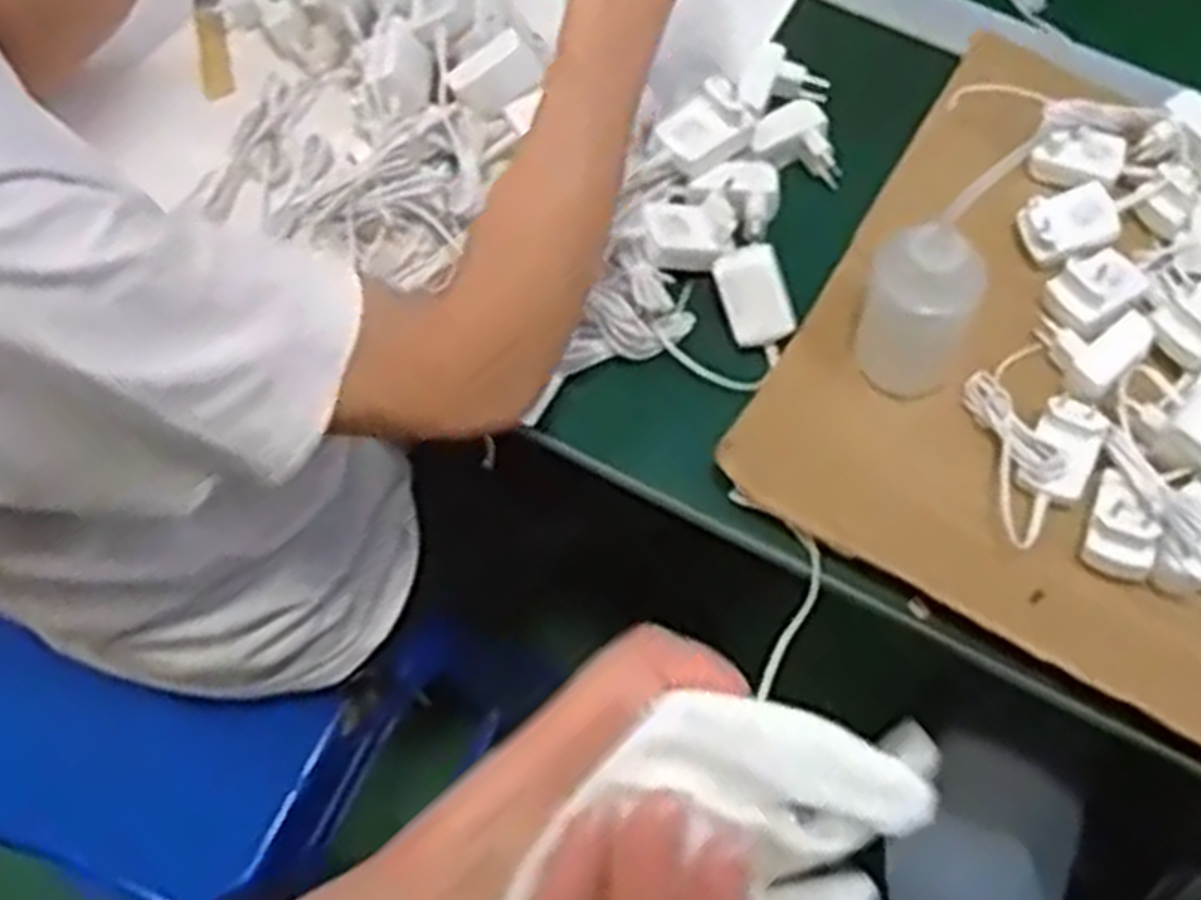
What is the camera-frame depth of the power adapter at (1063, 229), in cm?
83.4
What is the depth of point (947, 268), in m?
0.68
